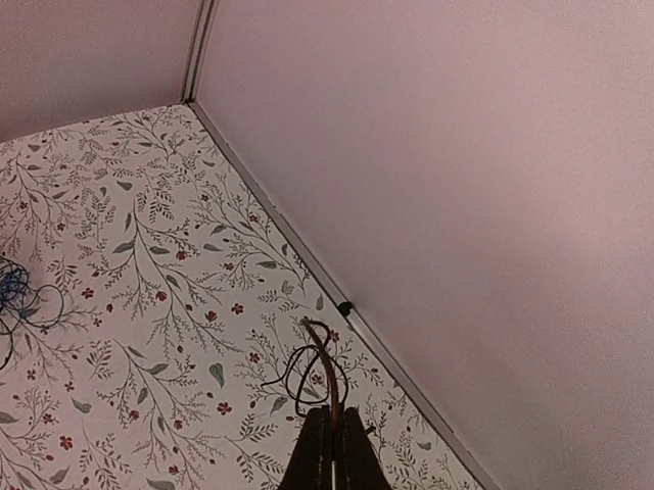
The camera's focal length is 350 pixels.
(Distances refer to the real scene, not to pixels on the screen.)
As the crow flies, pixel (268, 256) to pixel (395, 385) is 280 mm.
The camera is separated from pixel (77, 221) by 437 mm.
The front-to-back separation from pixel (189, 332) back to pixel (395, 385) is 67 mm.
Of pixel (139, 36) and pixel (449, 224), the camera is closer to pixel (449, 224).
Measured from the camera, pixel (57, 240) is 406 mm away.
Looking through the camera, pixel (268, 256) is about 545 mm away.
